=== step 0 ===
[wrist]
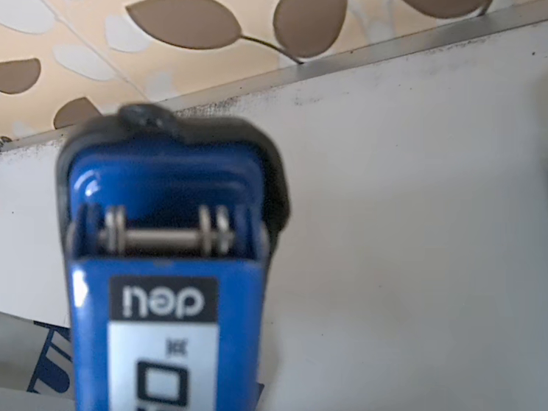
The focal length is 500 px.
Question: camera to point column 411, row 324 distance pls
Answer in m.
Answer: 0.389 m

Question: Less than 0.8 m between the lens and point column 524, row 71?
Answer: yep

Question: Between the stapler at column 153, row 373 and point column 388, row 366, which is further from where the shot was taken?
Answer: point column 388, row 366

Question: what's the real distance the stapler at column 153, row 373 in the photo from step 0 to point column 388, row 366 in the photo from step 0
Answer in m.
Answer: 0.354 m

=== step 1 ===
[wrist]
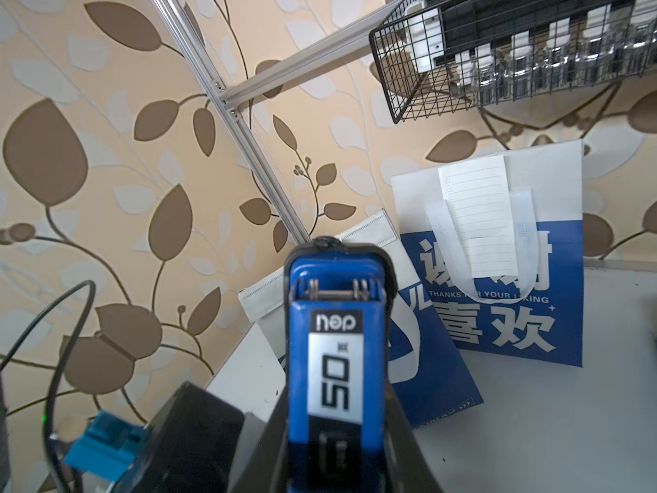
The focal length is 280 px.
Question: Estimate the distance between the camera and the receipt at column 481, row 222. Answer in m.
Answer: 0.338 m

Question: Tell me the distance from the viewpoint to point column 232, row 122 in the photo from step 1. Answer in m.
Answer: 0.675 m

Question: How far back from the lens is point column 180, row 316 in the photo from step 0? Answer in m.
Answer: 0.053 m

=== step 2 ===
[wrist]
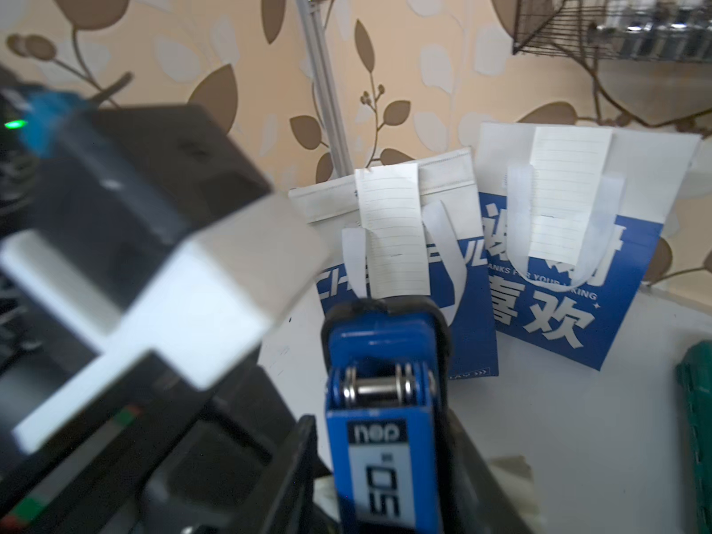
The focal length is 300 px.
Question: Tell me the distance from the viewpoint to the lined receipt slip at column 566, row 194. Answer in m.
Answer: 0.324 m

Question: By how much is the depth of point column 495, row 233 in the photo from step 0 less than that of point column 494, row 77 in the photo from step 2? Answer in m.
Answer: 0.063 m

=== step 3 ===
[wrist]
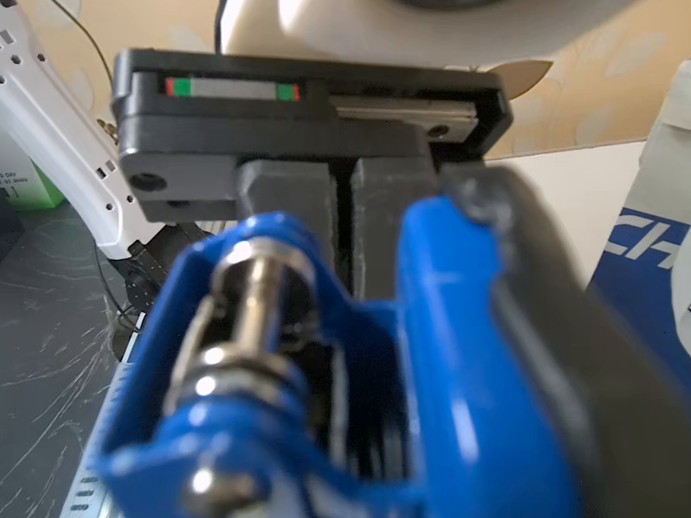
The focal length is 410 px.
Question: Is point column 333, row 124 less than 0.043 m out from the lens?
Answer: nope

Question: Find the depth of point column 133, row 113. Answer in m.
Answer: 0.090 m

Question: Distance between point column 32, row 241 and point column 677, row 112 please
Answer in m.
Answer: 0.818 m

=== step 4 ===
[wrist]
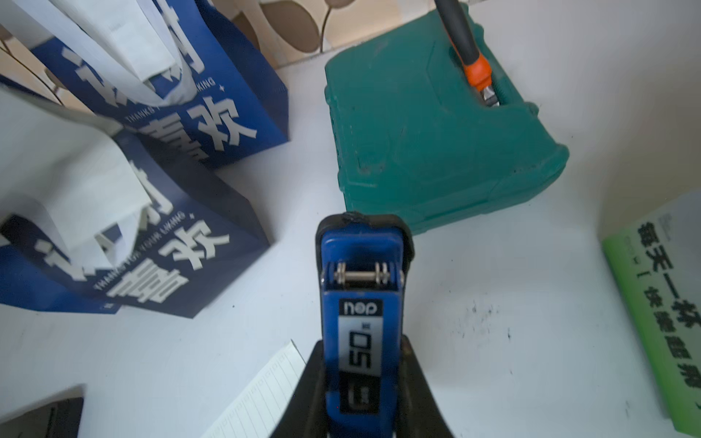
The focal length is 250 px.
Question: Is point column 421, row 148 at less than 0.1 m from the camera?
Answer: nope

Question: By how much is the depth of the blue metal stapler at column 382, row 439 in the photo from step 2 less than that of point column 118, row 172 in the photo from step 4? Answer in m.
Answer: 0.126 m

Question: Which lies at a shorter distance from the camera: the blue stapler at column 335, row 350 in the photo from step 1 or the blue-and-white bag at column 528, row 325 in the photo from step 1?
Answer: the blue stapler

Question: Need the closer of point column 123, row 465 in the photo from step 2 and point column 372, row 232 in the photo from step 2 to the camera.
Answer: point column 123, row 465 in the photo from step 2

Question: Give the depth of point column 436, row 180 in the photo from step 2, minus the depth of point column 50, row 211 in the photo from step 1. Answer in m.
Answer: -0.155 m

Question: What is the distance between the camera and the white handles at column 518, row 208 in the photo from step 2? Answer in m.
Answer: 0.345 m

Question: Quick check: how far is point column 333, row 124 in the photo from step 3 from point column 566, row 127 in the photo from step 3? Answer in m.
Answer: 0.723 m

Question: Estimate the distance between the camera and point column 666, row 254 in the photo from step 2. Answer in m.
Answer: 0.424 m

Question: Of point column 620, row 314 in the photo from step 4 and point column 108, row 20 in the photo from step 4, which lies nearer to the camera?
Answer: point column 620, row 314 in the photo from step 4

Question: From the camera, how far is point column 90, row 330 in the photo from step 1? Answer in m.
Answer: 0.516 m

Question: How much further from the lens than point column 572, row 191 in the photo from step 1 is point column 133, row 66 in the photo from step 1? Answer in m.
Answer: 0.255 m

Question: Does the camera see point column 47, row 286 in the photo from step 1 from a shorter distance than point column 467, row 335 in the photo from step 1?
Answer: nope

